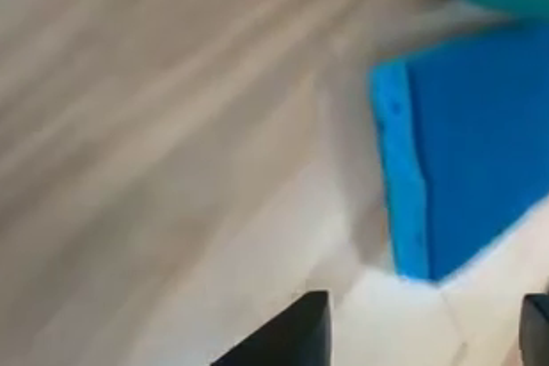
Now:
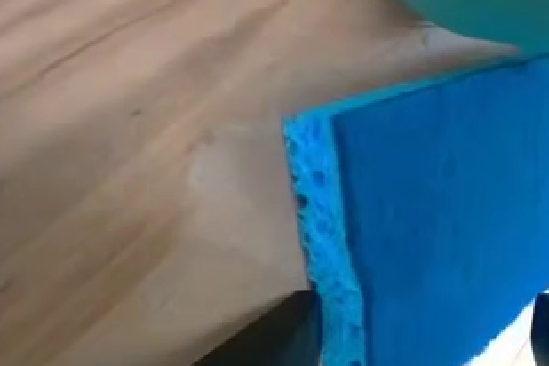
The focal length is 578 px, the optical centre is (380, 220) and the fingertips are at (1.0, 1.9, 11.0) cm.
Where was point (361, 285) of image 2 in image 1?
[424, 178]
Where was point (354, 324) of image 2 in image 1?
[419, 206]
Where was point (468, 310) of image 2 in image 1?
[493, 204]
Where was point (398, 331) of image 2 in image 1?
[448, 213]
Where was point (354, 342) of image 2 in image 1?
[418, 218]
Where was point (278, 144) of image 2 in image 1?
[360, 88]
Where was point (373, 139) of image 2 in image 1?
[433, 80]
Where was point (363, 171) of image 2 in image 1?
[426, 102]
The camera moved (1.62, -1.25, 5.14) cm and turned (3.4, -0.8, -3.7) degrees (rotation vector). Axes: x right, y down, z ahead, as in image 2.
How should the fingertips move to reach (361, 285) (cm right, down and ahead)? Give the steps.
Match in image 1: (424, 178)
Lens distortion: small
Without the rotation = (424, 178) rotated by (-3.4, 0.8, 3.7) degrees = (434, 216)
Disparity in x = 434 − 361 = 73 px
Pixels from centre = 434 − 380 = 54 px
Depth = (focal length × move right − pixels from centre × move ahead) / disparity = (578 × 1.62 − 54 × 5.14) / 73 = (936.36 − 277.56) / 73 = 658.8 / 73 = 9.0 cm
Right of the camera = (x − centre x) × depth / focal length = (361 − 380) × 9.0 / 578 = -0.3 cm
Down from the camera = (y − centre y) × depth / focal length = (285 − 220) × 9.0 / 578 = 1.0 cm
From the fingertips = (right, down, depth) − fingertips = (-0.3, 1.0, 9.0) − (1.0, 1.9, 11.0) = (-1.3, -0.9, -2.0) cm
Between the fingers? maybe
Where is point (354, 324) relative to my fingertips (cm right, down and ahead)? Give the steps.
Match in image 1: (419, 206)
Lens distortion: small
Without the rotation = (419, 206) rotated by (-3.4, 0.8, 3.7) degrees = (427, 243)
Disparity in y = 243 − 324 = -81 px
Pixels from centre = 243 − 220 = 23 px
Depth = (focal length × move down − pixels from centre × move ahead) / disparity = (578 × (-1.25) − 23 × 5.14) / (-81) = (-722.5 − 118.22) / (-81) = -840.72 / (-81) = 10.4 cm
Right of the camera = (x − centre x) × depth / focal length = (354 − 380) × 10.4 / 578 = -0.5 cm
Down from the camera = (y − centre y) × depth / focal length = (324 − 220) × 10.4 / 578 = 1.9 cm
From the fingertips = (right, down, depth) − fingertips = (-0.5, 1.9, 10.4) − (1.0, 1.9, 11.0) = (-1.5, 0.0, -0.6) cm
Between the fingers? yes
